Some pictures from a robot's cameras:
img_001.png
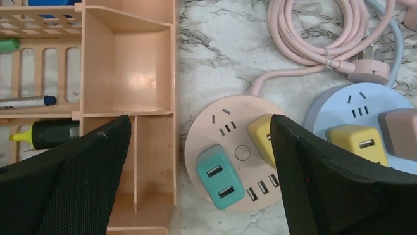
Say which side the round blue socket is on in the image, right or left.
Right.
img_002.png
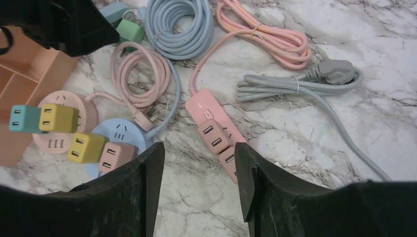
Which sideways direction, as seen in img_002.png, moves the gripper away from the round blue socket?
Right.
